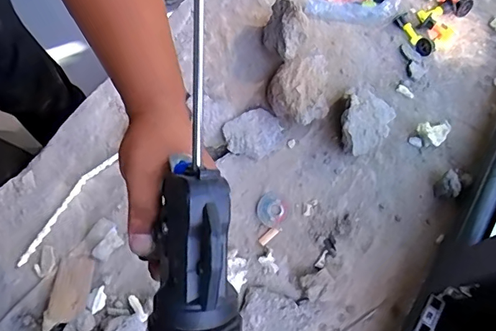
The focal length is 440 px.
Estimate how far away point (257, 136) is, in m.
0.660
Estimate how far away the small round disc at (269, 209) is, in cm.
62.2
